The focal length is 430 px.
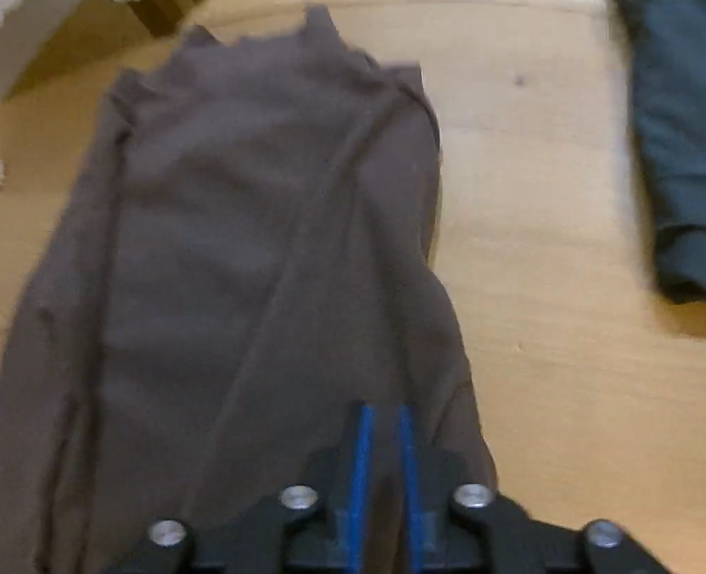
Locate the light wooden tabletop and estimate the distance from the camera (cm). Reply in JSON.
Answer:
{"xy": [551, 268], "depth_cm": 20.7}

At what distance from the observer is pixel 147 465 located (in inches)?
8.55

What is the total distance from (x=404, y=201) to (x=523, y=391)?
115mm

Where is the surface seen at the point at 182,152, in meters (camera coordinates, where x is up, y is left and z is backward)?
(0.094, 0.120, -0.275)

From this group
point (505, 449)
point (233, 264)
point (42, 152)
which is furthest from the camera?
point (42, 152)

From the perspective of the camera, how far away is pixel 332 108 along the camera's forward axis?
0.862 feet

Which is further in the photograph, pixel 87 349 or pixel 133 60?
pixel 133 60

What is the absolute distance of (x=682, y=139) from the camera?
0.610 ft

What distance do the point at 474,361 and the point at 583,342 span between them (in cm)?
5.6

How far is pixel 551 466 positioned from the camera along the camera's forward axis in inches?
6.80

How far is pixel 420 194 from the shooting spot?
22.5 centimetres

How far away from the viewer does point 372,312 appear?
21.3 cm

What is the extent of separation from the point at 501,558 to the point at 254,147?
0.858 ft

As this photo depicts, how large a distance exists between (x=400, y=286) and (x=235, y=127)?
0.534ft

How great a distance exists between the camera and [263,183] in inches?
10.12

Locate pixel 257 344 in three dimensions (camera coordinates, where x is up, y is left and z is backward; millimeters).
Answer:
(-30, 50, -222)

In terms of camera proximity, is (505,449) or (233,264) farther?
(233,264)

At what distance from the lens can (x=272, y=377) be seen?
213 mm
